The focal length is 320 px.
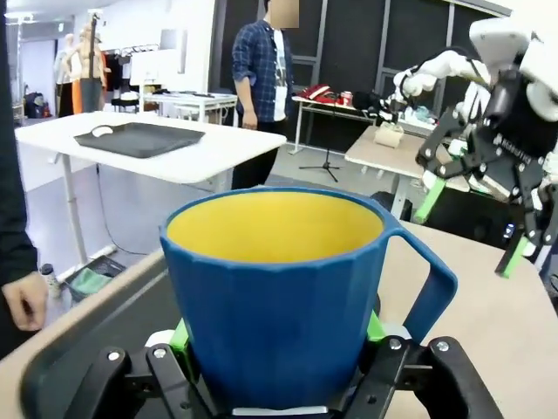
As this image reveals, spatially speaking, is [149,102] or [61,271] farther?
[149,102]

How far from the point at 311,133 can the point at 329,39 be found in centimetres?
140.5

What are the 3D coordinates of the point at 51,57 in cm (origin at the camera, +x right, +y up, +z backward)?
(-485.0, 337.6, -485.8)

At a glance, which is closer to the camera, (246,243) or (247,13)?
(246,243)

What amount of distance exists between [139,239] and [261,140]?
50.99 inches

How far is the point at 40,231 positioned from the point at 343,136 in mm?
3765

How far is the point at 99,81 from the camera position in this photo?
3.46 meters

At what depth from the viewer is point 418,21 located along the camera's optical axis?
340.2cm

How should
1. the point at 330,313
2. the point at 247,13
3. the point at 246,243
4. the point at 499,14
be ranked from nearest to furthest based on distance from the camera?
the point at 330,313
the point at 246,243
the point at 499,14
the point at 247,13

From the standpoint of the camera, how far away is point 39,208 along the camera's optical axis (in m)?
2.13

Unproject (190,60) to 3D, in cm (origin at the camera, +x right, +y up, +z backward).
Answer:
(-143.2, 252.1, -459.4)

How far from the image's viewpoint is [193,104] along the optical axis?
3484 millimetres

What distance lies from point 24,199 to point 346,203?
1.461ft

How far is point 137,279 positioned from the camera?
1.110 ft

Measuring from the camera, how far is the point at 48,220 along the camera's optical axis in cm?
198.6

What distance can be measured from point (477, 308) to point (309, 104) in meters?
3.91

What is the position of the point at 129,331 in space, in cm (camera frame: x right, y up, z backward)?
(-14.7, -11.4, -27.4)

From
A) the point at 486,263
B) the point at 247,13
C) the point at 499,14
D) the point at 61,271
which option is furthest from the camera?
the point at 247,13

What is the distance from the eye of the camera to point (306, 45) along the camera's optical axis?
4090mm

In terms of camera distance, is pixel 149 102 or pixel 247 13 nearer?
pixel 149 102

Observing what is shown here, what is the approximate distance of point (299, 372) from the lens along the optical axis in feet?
0.28

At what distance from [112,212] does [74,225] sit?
2.503 ft

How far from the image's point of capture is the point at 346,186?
3328 millimetres
